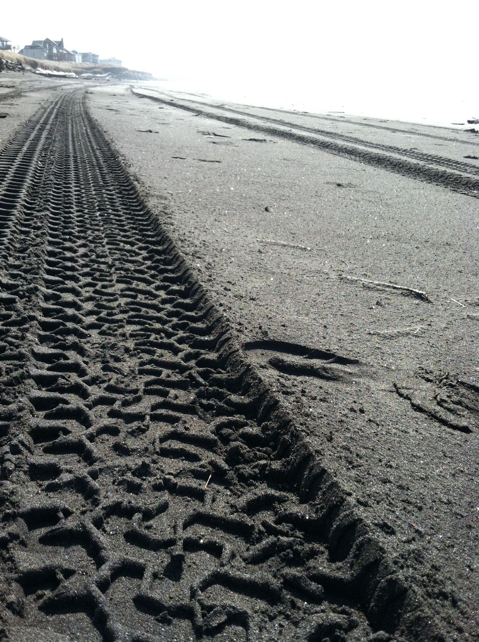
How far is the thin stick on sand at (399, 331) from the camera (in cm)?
321.7
